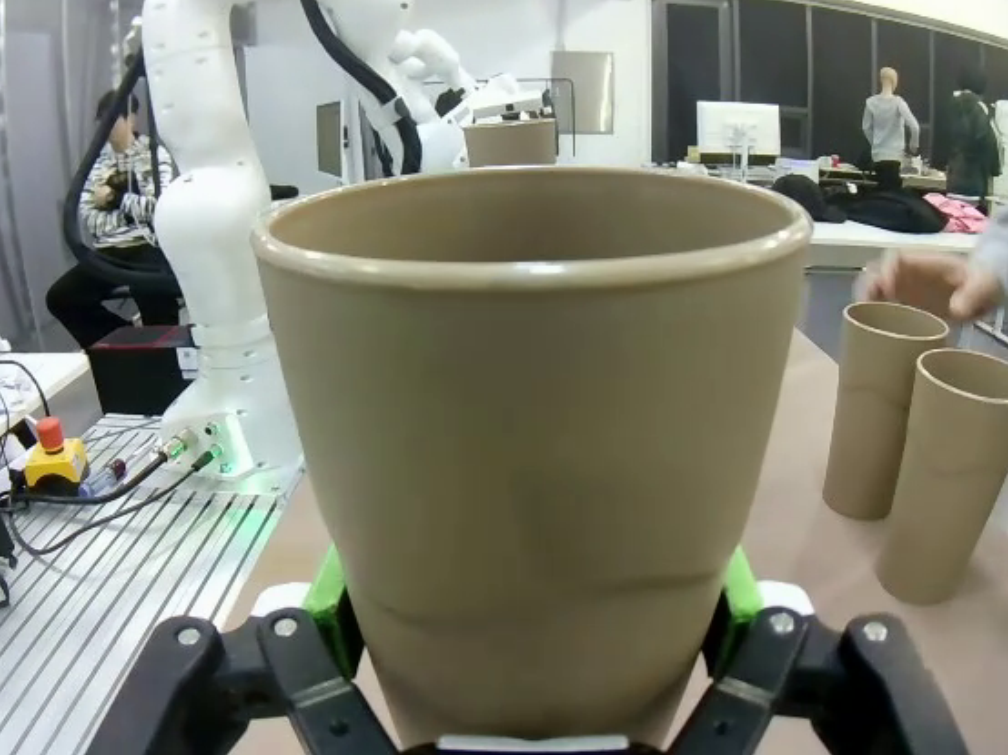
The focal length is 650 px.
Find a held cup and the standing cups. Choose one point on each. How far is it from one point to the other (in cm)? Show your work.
Held cup: pixel (534, 432), depth ≈ 6.7 cm
Standing cups: pixel (952, 466), depth ≈ 31.4 cm
Gap across the image ≈ 27.9 cm
Depth gap = 31.4 − 6.7 = 24.7 cm
Straight-line distance = √(gap across the image² + depth gap²) = √(27.9² + 24.7²) = 37.3 cm
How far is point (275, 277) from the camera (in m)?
0.072
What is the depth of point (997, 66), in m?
5.311
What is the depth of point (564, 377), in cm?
6.4
